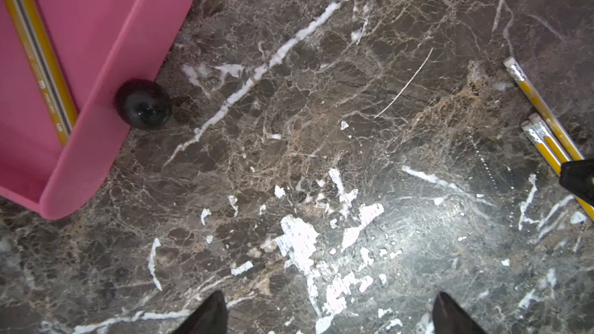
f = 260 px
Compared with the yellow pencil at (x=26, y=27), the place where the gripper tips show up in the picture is lower.
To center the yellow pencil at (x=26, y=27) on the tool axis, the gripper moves 0.193 m left and 0.084 m up.
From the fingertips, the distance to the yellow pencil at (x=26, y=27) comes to 0.242 m.
